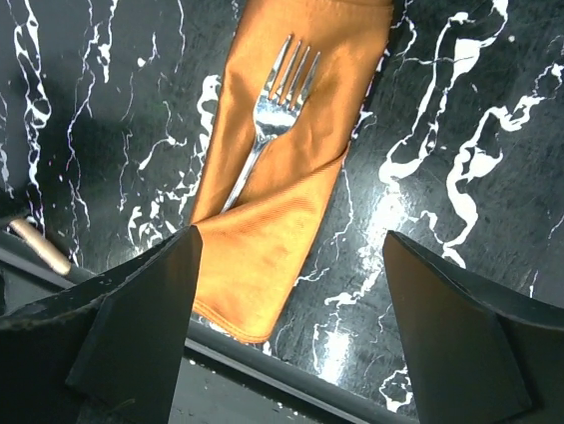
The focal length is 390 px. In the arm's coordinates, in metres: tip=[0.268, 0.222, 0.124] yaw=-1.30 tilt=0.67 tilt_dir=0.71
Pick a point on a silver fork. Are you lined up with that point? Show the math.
Silver fork: at (274, 116)
Where the gripper would land, going straight down: (345, 174)
Error right in the picture ≈ -0.043 m
Error up in the picture ≈ 0.037 m
Picture right, in the arm's axes = (cos(yaw), sin(yaw)) = (cos(-1.30), sin(-1.30)) = (0.267, -0.964)
Picture up, in the arm's axes = (-sin(yaw), cos(yaw)) = (0.964, 0.267)
Move = error right × picture right + error up × picture up = -0.043 × (0.267, -0.964) + 0.037 × (0.964, 0.267) = (0.024, 0.051) m
Goal = tip + move = (0.268, 0.222) + (0.024, 0.051) = (0.292, 0.273) m
Distance to move = √(0.024² + 0.051²) = 0.056 m
Lined up (within 0.02 m)? 0.056 ≥ 0.02, so no
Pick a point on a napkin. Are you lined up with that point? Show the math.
Napkin: at (259, 243)
Where the gripper would land, going straight down: (345, 174)
Error right in the picture ≈ -0.054 m
Error up in the picture ≈ -0.048 m
Picture right, in the arm's axes = (cos(yaw), sin(yaw)) = (cos(-1.30), sin(-1.30)) = (0.267, -0.964)
Picture up, in the arm's axes = (-sin(yaw), cos(yaw)) = (0.964, 0.267)
Move = error right × picture right + error up × picture up = -0.054 × (0.267, -0.964) + (-0.048) × (0.964, 0.267) = (-0.061, 0.039) m
Goal = tip + move = (0.268, 0.222) + (-0.061, 0.039) = (0.207, 0.261) m
Distance to move = √((-0.061)² + 0.039²) = 0.072 m
Lined up (within 0.02 m)? 0.072 ≥ 0.02, so no
